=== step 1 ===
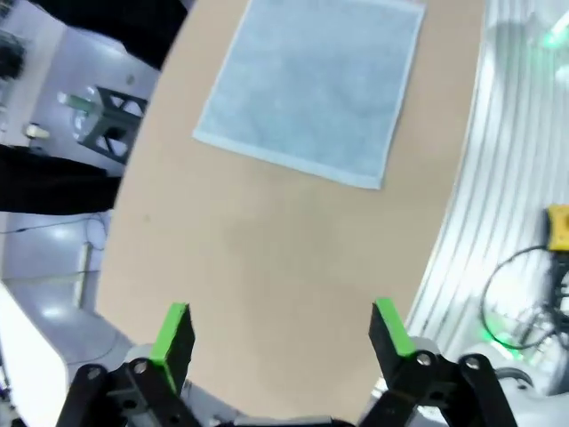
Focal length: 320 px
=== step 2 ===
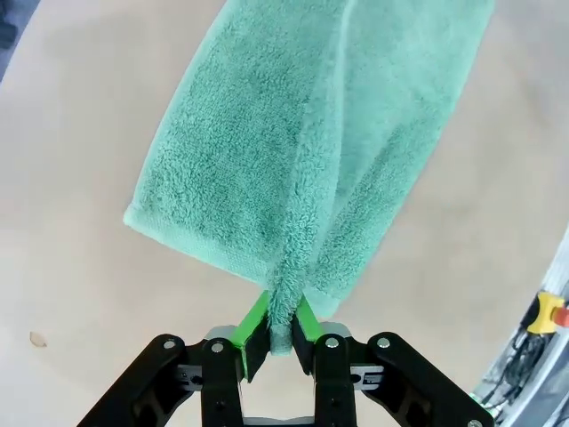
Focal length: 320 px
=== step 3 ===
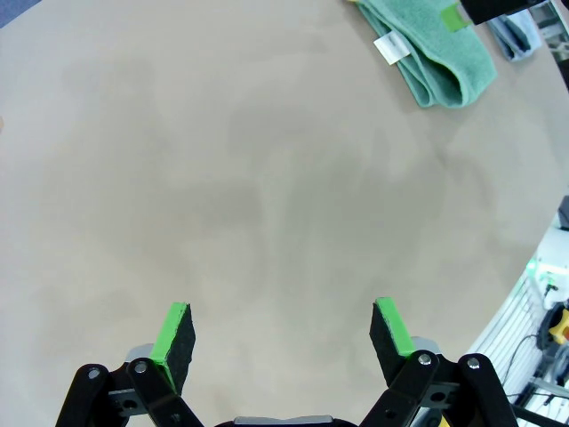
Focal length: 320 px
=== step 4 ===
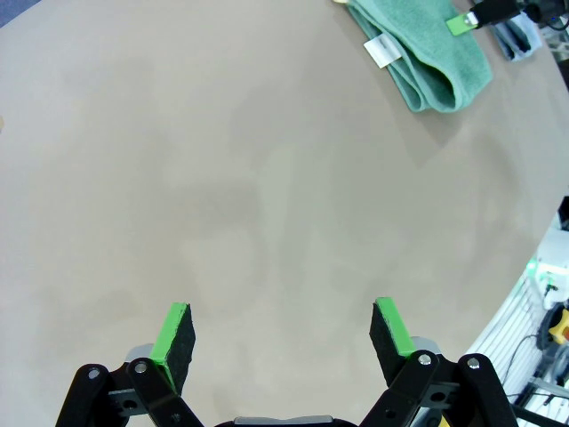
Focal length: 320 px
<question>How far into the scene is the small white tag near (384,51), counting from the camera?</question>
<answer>30.2 cm</answer>
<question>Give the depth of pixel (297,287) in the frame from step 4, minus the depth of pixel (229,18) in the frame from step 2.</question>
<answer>8.5 cm</answer>
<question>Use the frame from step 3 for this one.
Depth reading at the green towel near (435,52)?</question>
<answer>30.9 cm</answer>
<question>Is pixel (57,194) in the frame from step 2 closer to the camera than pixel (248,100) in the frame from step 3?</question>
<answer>yep</answer>
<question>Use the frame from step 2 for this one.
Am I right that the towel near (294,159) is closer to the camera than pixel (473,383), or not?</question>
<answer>yep</answer>
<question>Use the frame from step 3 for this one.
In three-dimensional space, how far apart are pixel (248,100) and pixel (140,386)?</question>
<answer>23.3 cm</answer>
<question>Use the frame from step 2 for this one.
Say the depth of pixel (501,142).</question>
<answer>24.8 cm</answer>
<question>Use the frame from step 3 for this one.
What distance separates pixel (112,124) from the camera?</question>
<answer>22.2 cm</answer>
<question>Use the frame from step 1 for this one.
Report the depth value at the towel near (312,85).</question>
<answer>49.5 cm</answer>
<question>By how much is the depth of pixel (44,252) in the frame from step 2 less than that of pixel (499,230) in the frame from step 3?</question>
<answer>16.5 cm</answer>
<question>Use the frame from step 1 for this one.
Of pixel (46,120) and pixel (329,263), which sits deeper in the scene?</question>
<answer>pixel (46,120)</answer>
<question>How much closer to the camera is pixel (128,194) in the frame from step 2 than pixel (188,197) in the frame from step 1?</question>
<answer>35.4 cm</answer>
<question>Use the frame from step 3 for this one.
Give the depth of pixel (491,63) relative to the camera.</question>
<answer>33.4 cm</answer>
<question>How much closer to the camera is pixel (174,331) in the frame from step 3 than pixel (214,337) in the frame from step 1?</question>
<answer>41.5 cm</answer>
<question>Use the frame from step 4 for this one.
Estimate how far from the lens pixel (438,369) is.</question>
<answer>9.0 cm</answer>
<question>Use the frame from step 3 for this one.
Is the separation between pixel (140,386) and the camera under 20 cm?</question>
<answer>yep</answer>
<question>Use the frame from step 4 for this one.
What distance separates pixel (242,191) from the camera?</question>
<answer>25.7 cm</answer>
